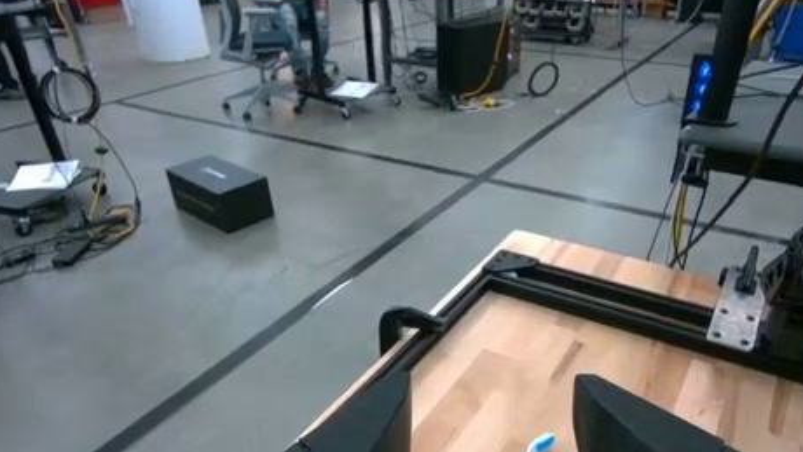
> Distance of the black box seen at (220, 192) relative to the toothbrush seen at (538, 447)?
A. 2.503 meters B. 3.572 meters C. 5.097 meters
A
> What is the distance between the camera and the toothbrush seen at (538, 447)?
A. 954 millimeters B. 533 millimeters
B
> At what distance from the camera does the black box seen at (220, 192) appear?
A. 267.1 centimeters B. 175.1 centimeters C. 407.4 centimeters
A
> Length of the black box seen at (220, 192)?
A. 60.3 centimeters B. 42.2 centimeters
A
